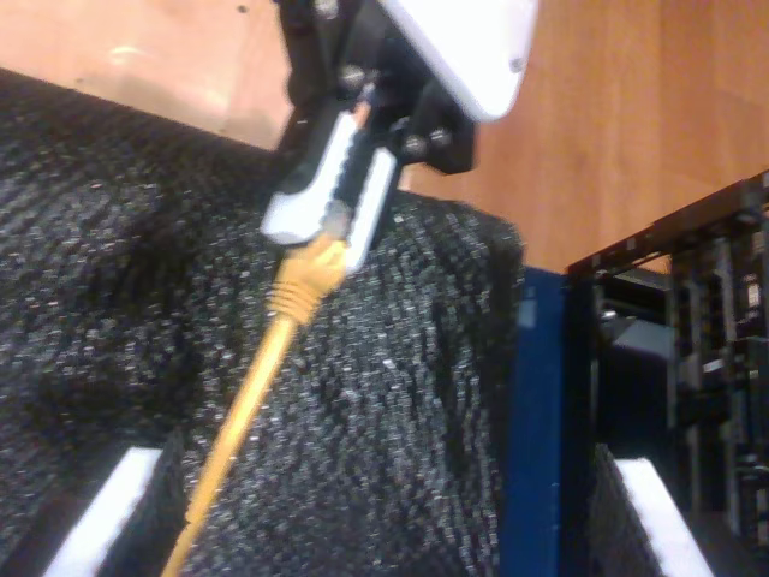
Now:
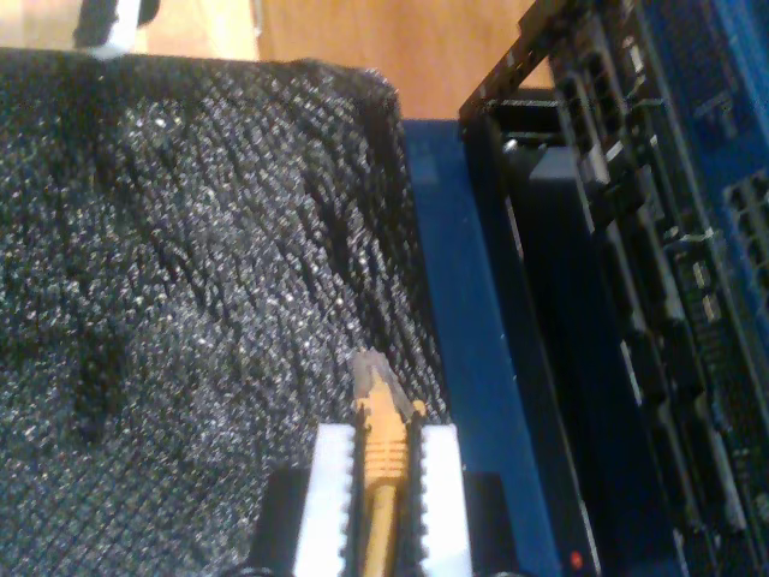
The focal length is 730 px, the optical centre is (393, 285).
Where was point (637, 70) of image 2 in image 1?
[752, 304]
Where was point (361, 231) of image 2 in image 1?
[466, 363]
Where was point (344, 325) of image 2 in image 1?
[431, 444]
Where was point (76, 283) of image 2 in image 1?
[229, 352]
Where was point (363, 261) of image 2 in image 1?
[461, 390]
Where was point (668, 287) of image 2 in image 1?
[731, 503]
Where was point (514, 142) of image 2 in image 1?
[614, 313]
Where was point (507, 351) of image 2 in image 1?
[561, 500]
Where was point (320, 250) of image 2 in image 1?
[429, 373]
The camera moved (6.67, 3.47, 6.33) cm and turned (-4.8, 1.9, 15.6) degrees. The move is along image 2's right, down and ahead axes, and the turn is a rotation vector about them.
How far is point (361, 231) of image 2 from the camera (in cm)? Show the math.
Match in image 1: (466, 363)
Lens distortion: small
Corrected for the turn = (466, 363) rotated by (4.8, -1.9, -15.6) degrees = (452, 283)
Parallax in x = 452 - 361 = 91 px
Pixels from centre = 452 - 393 = 59 px
Depth = (focal length × move right - pixels from centre × move ahead) / parallax = (730 × 6.67 - 59 × 6.33) / 91 = (4869.1 - 373.47) / 91 = 4495.63 / 91 = 49.4 cm
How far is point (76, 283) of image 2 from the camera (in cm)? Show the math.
Match in image 1: (229, 352)
Lens distortion: small
Corrected for the turn = (229, 352) rotated by (4.8, -1.9, -15.6) degrees = (221, 337)
Parallax in x = 221 - 76 = 145 px
Pixels from centre = 221 - 393 = -172 px
Depth = (focal length × move right - pixels from centre × move ahead) / parallax = (730 × 6.67 - (-172) × 6.33) / 145 = (4869.1 - (-1088.76)) / 145 = 5957.86 / 145 = 41.1 cm
